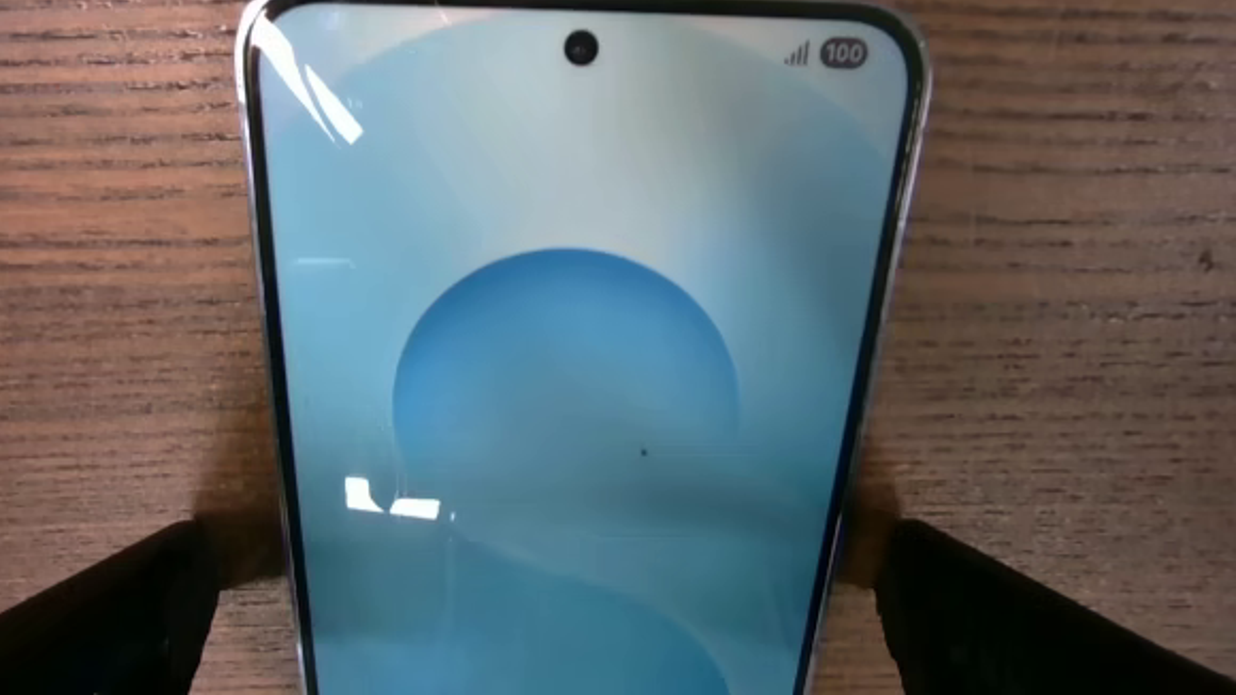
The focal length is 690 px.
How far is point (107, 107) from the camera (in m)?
0.08
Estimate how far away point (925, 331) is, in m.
0.09
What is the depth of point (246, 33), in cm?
7.7
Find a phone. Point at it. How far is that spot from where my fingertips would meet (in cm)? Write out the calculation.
Where the fingertips would meet: at (548, 557), depth ≈ 9.5 cm
Phone: at (580, 175), depth ≈ 8.0 cm
Ahead = object depth − fingertip depth = 8.0 − 9.5 = -1.5 cm
Right of the fingertips ≈ 0.4 cm
Down from the fingertips ≈ -4.9 cm
Straight-line distance = √(ahead² + right² + down²) = √((-1.5)² + 0.4² + (-4.9)²) = 5.1 cm
